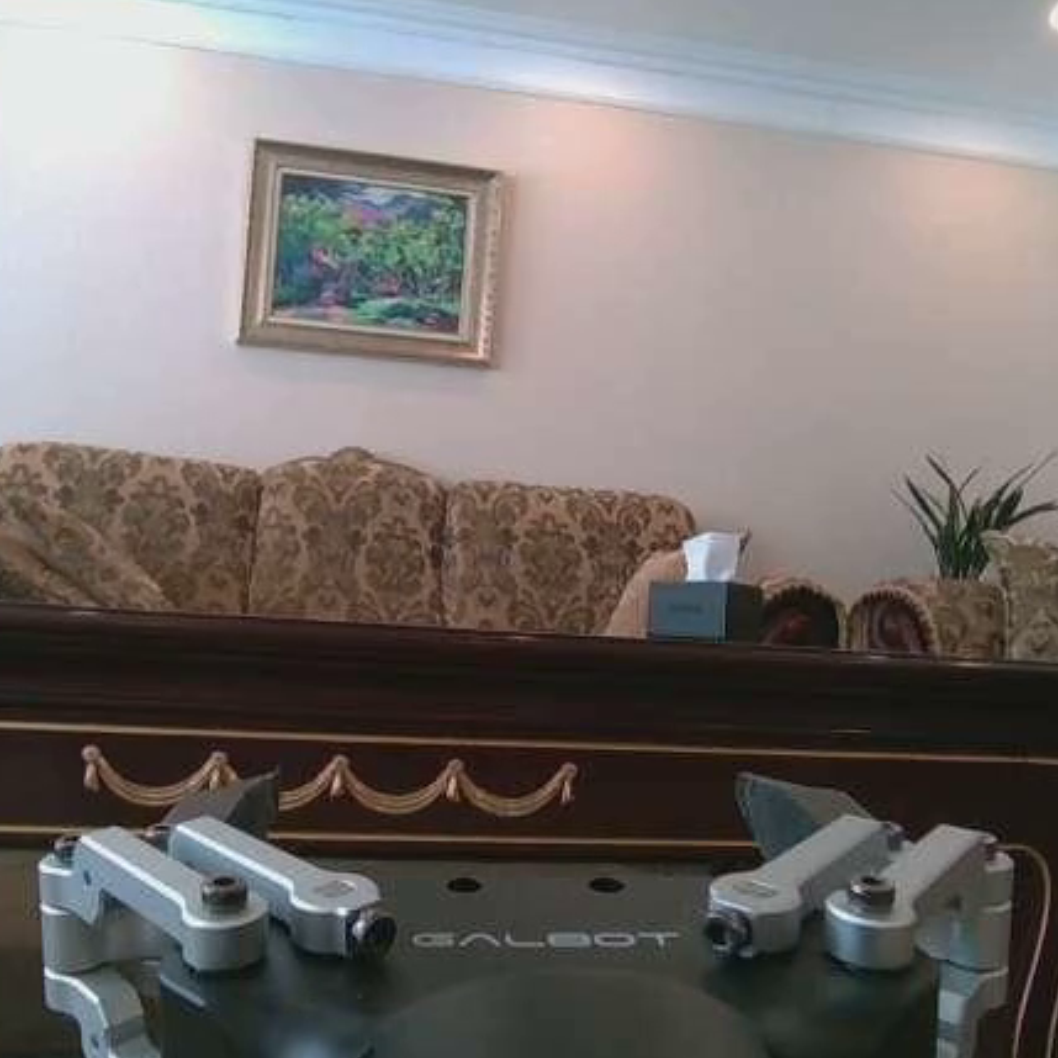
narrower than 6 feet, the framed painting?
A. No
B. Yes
B
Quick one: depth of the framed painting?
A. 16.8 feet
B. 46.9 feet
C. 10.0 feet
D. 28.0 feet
C
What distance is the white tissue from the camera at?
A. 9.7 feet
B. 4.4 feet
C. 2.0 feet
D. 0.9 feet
B
